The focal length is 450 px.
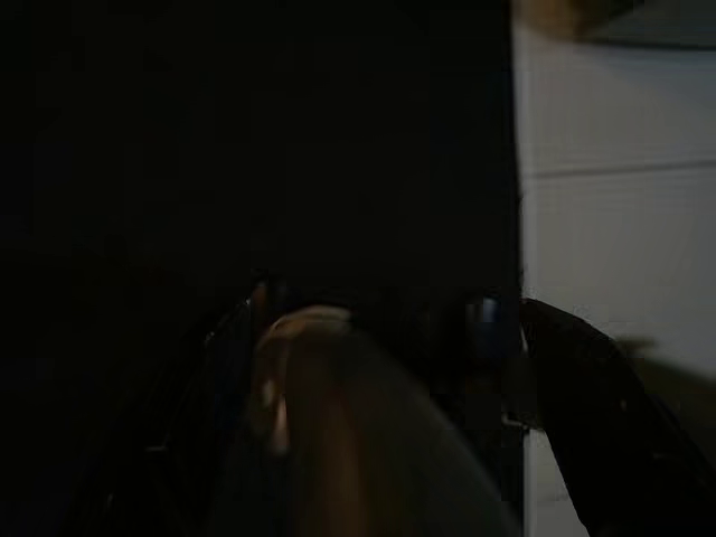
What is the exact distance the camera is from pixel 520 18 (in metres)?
0.628

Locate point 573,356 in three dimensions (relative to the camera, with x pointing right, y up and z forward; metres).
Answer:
(0.041, -0.017, 0.086)

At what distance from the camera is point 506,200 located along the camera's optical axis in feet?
2.120

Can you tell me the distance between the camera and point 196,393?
7.6 cm

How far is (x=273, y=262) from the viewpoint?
57.4cm

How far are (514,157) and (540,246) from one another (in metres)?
0.142

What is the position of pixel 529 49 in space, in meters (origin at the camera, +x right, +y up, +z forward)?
(0.246, 0.318, 0.639)

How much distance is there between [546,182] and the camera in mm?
671

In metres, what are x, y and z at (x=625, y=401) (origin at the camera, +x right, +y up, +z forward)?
(0.044, -0.022, 0.073)

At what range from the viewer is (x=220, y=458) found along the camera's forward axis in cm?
8.1

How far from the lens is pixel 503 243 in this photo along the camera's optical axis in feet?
2.138

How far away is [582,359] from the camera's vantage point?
0.084 meters

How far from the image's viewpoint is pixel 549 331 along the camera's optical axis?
9.5 cm
